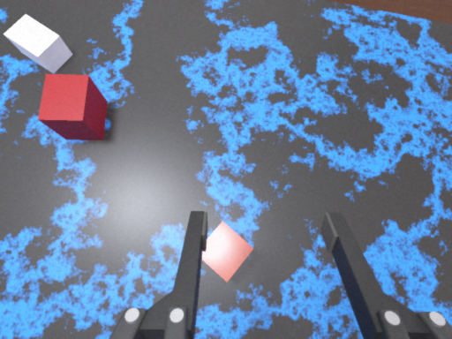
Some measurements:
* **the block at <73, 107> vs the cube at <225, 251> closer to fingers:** The cube
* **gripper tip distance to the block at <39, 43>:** 12 inches
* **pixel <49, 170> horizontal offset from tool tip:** 8 inches left
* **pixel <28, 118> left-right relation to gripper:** Left
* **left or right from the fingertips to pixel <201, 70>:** Left
